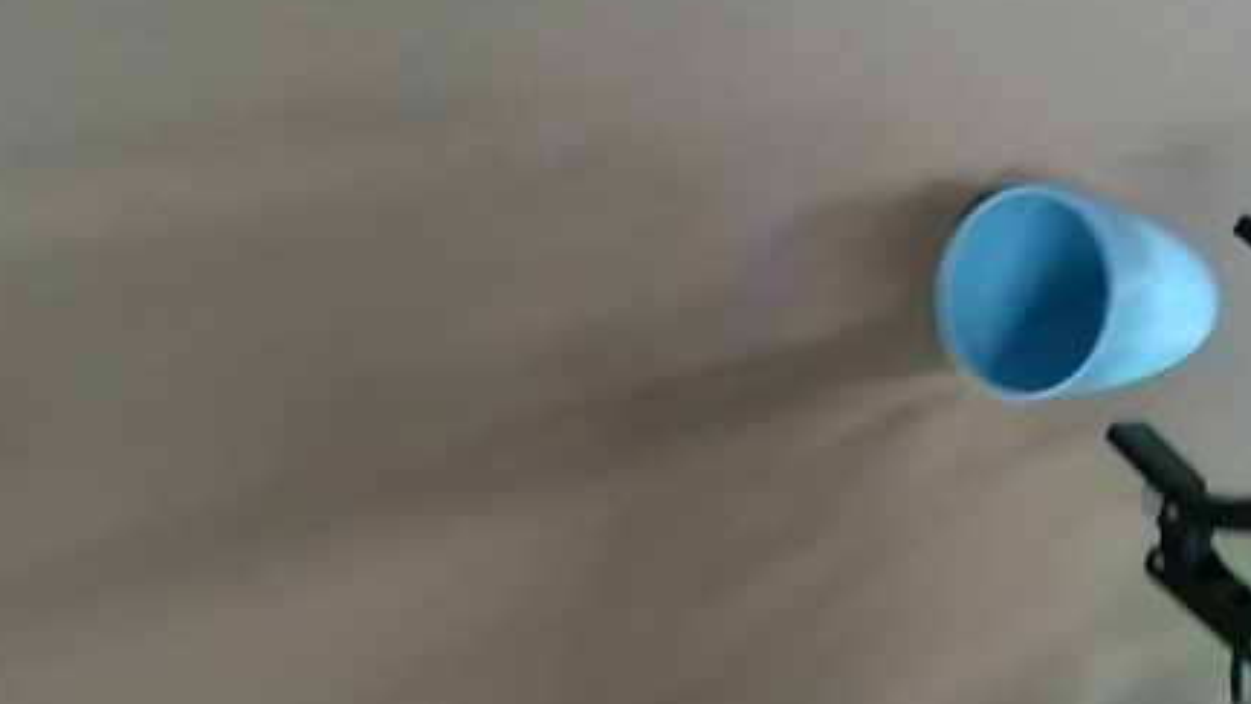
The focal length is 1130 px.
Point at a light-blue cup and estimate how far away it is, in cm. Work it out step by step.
Location: (1070, 296)
Edges: (1040, 398), (1107, 206)
Span in pixels = sqrt((1107 - 1040)**2 + (398 - 206)**2) = 203 px
Physical span ~ 7.3 cm
Depth = focal length * physical span / span in pixels = 1130 * 7.3 / 203 = 40.6 cm
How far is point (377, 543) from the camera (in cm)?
35.0
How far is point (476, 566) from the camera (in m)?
0.376
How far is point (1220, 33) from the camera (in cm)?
46.7
